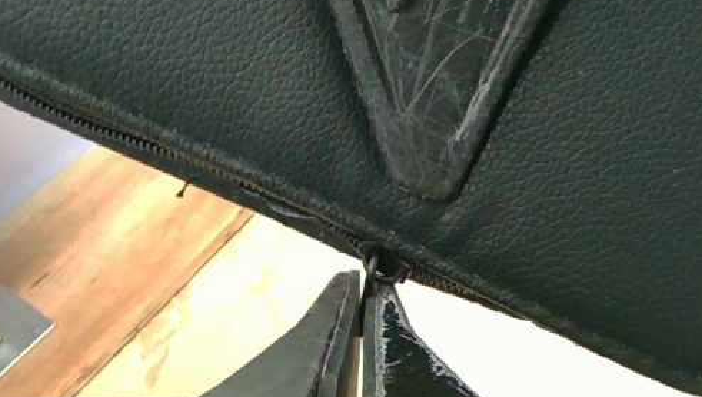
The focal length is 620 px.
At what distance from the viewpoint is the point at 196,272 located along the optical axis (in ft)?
1.697

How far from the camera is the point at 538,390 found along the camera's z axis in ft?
1.168

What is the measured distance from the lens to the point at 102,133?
0.405ft

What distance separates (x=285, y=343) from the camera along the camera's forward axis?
0.100 meters

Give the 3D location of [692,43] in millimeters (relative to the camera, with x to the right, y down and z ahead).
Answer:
(64, -29, 109)

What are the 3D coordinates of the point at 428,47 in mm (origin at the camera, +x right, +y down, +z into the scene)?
(14, -27, 108)

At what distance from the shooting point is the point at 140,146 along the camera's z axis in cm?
12.2

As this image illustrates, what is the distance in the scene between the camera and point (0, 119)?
2.209 feet

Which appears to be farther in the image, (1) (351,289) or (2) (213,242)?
(2) (213,242)

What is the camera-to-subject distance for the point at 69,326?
1.639 feet

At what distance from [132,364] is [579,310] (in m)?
0.417

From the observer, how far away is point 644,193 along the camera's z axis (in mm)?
113

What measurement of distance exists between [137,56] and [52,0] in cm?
1.6

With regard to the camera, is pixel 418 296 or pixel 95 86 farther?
pixel 418 296

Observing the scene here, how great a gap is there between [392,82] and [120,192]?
55.6 cm

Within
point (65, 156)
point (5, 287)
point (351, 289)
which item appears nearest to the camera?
point (351, 289)

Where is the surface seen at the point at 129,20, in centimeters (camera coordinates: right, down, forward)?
(-3.8, -3.1, 10.8)

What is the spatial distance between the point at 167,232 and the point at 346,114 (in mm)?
466

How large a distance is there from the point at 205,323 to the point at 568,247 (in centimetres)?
39.9

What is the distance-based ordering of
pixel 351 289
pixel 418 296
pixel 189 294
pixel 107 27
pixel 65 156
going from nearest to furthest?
pixel 107 27 < pixel 351 289 < pixel 418 296 < pixel 189 294 < pixel 65 156

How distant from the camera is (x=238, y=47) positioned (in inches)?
4.35

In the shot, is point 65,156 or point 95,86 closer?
point 95,86

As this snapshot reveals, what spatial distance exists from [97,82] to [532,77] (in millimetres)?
77
